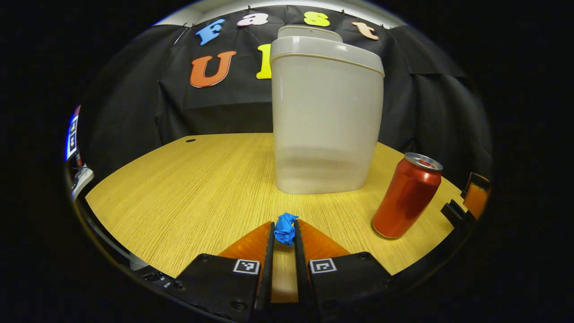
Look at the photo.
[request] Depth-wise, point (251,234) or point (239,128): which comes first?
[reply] point (251,234)
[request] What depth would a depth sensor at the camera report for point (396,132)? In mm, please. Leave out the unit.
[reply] 648
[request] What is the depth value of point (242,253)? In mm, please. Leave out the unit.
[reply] 81
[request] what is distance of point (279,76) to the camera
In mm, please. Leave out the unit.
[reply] 156
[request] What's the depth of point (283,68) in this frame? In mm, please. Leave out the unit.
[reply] 147
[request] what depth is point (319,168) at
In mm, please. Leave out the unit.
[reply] 218
